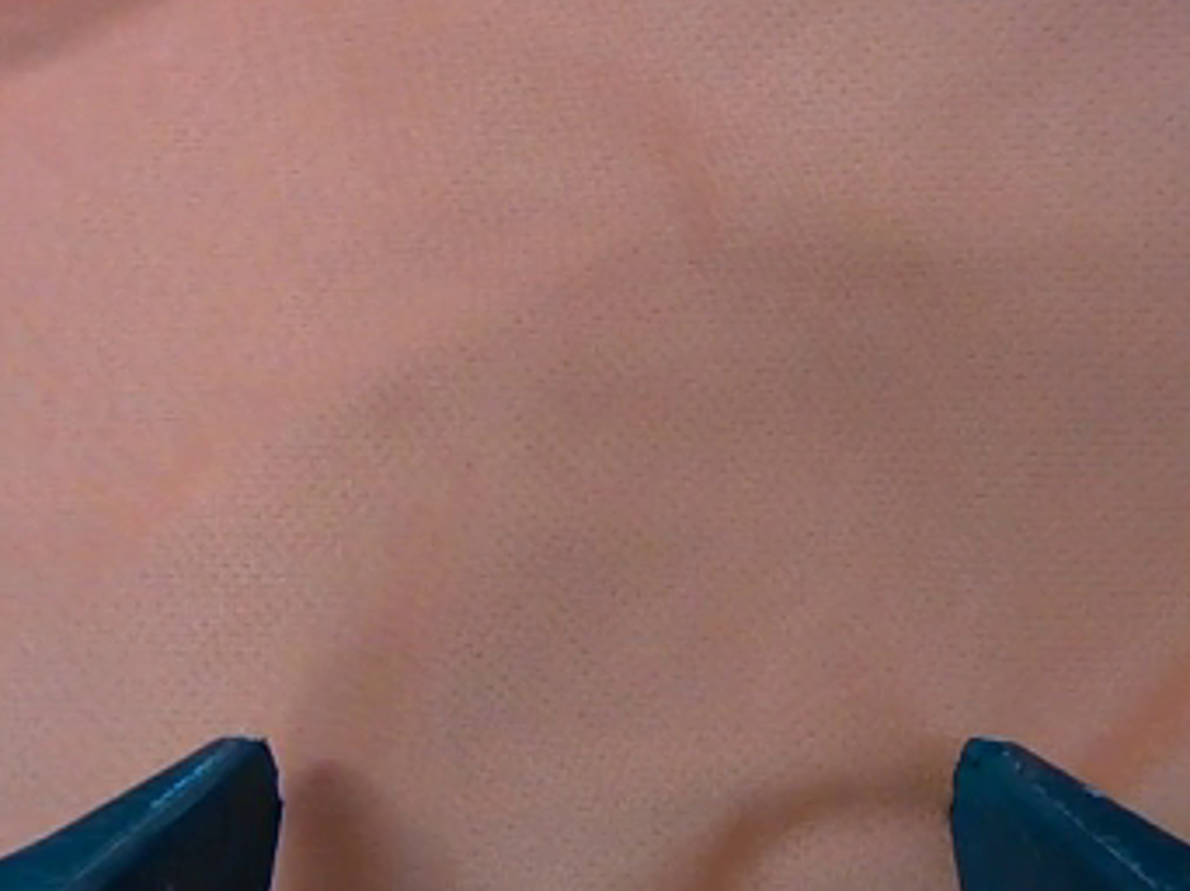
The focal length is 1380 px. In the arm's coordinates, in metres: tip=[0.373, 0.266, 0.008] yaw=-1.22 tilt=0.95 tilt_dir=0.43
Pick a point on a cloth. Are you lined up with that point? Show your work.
Cloth: pixel (614, 301)
Spot straight below the gripper: (616, 771)
Offset right in the picture: about 0.000 m
Offset up in the picture: about 0.054 m
Picture right, in the arm's axes = (cos(yaw), sin(yaw)) = (cos(-1.22), sin(-1.22)) = (0.344, -0.939)
Picture up, in the arm's axes = (-sin(yaw), cos(yaw)) = (0.939, 0.344)
Move = offset right * picture right + offset up * picture up = 0.000 * (0.344, -0.939) + 0.054 * (0.939, 0.344) = (0.051, 0.019) m
New position = tip + move = (0.373, 0.266) + (0.051, 0.019) = (0.424, 0.285) m
Distance to move = sqrt(0.051^2 + 0.019^2) = 0.054 m
Lined up (within 0.02 m)? 0.054 >= 0.02, so no
